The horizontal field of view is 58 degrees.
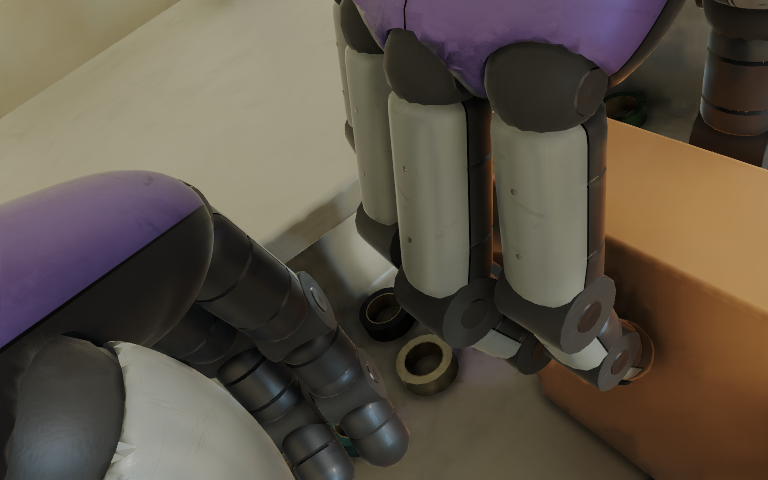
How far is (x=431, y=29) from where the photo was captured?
0.18m

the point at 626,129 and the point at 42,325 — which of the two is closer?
the point at 42,325

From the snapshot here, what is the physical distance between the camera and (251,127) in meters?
0.45

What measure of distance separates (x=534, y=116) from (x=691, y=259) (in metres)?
0.10

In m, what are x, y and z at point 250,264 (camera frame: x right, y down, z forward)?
(-0.045, 0.008, 0.236)

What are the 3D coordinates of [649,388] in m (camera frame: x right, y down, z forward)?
(0.118, 0.066, 0.308)

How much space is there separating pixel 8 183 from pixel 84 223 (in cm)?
44.7

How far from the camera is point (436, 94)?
0.623ft

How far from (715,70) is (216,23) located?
458 mm

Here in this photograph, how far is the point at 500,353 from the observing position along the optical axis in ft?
0.86

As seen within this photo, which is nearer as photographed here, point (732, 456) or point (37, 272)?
point (37, 272)

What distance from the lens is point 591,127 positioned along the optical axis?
6.80 inches

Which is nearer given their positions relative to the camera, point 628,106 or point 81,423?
point 81,423

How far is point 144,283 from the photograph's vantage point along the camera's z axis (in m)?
0.16

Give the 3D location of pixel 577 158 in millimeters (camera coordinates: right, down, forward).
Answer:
(49, -21, 175)

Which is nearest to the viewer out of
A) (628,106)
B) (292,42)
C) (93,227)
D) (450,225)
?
(93,227)

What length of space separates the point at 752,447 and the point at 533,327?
0.389ft

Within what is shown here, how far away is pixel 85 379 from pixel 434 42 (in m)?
0.12

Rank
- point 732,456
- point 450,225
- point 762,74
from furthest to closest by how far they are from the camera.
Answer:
point 732,456 > point 762,74 > point 450,225

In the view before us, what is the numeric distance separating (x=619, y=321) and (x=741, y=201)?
0.193 ft

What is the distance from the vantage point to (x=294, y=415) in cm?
30.7

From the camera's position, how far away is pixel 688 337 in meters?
0.25

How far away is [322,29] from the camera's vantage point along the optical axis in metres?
0.51
